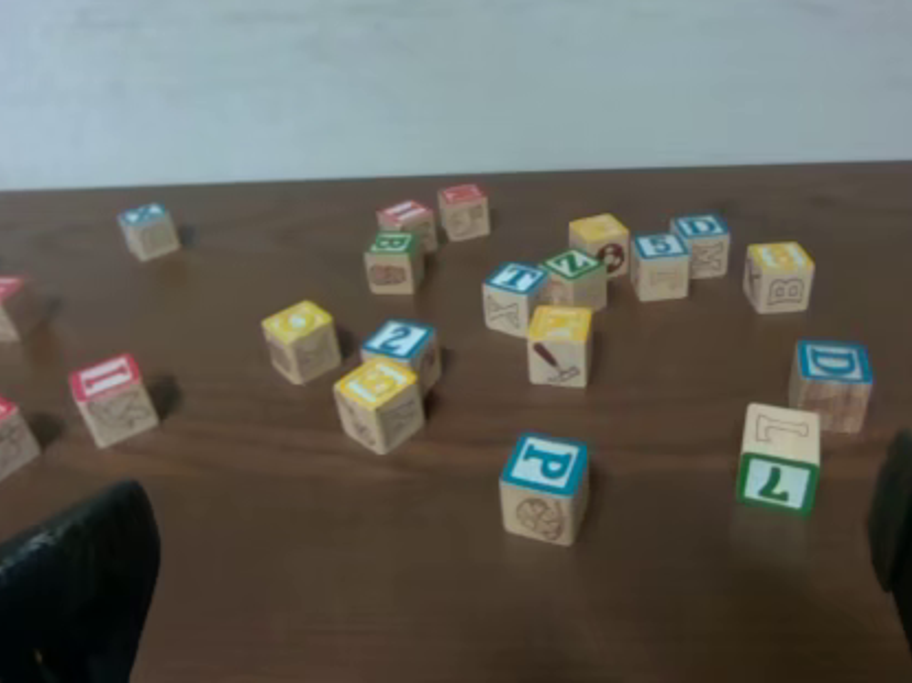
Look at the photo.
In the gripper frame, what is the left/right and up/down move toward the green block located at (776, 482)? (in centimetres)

10.8 centimetres to the right; 12.2 centimetres down.

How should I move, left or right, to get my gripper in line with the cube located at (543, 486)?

Right.

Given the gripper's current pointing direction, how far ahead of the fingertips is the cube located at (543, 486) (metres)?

Approximately 0.147 metres.

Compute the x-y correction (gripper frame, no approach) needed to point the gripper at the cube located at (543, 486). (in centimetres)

1.2 centimetres to the right; 11.5 centimetres down.

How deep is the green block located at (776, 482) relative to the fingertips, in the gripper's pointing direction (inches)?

Approximately 6.2 inches.

